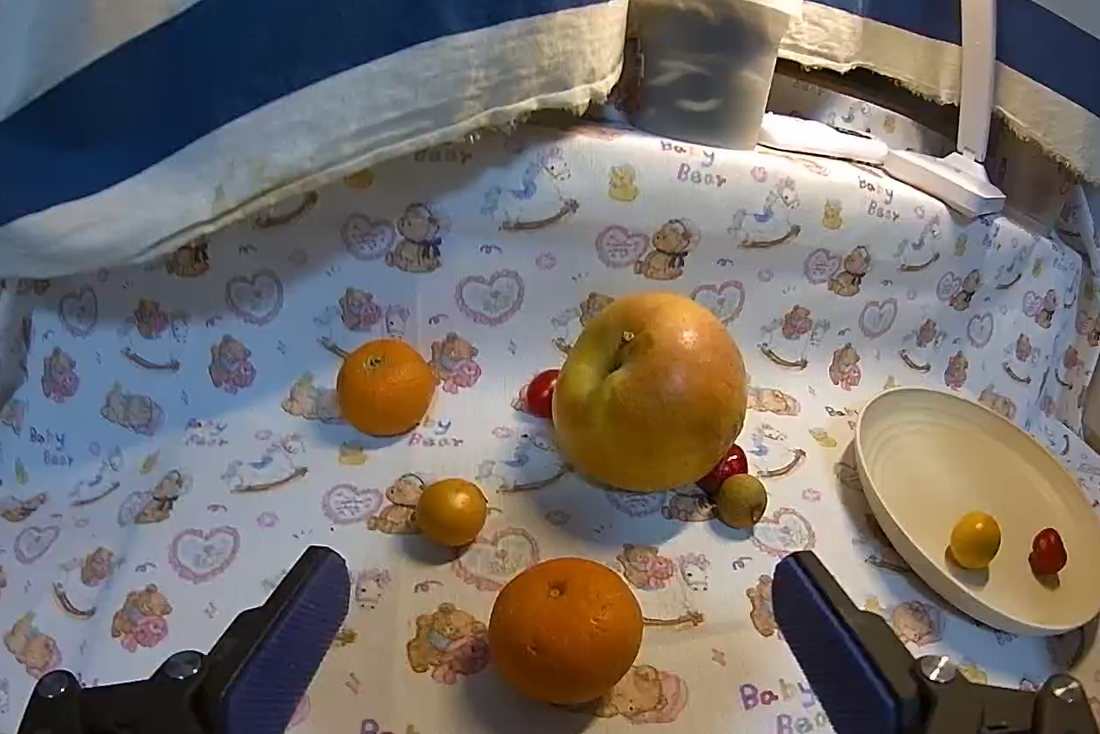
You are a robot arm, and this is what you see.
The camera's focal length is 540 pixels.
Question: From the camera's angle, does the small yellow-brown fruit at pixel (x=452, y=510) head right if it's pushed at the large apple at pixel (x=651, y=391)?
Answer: yes

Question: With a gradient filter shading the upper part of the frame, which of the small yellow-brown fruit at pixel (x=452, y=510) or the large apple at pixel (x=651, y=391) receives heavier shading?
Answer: the large apple

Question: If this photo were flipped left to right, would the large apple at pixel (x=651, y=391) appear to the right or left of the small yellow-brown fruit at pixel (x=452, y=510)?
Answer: left

